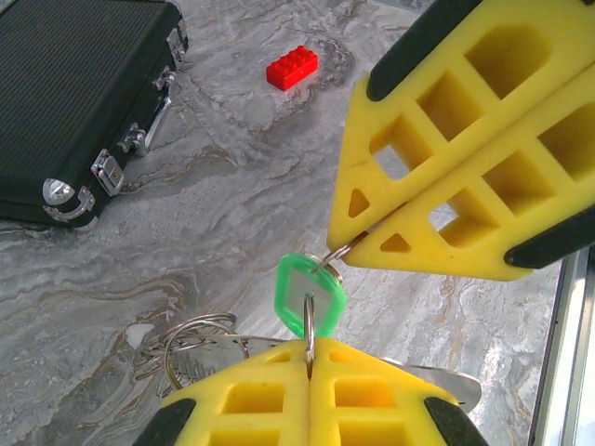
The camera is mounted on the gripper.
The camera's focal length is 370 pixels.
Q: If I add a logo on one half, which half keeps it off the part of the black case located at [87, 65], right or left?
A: Right
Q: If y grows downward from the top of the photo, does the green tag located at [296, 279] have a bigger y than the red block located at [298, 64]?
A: Yes
